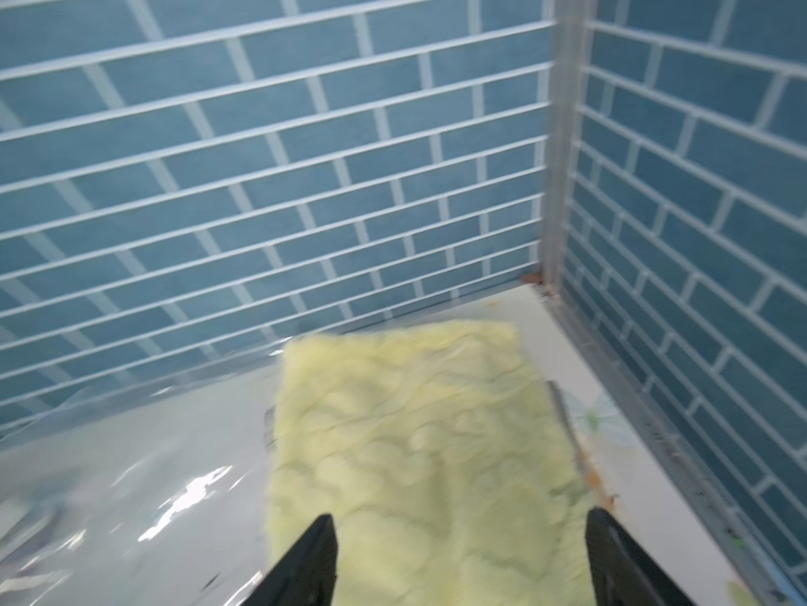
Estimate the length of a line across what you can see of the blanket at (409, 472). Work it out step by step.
Physical size: about 23.0 cm
Endpoints: (271, 472), (580, 472)
Apparent size = 580 - 271 = 309 px
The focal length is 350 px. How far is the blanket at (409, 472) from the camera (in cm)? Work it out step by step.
Distance from the camera = focal length * physical size / apparent size = 350 * 23.0 / 309 = 26.1 cm
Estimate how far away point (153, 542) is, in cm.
40.5
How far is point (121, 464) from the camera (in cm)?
47.6
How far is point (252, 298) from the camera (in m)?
0.521
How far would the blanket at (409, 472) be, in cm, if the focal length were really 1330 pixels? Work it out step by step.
Distance from the camera = focal length * physical size / apparent size = 1330 * 23.0 / 309 = 99.0 cm
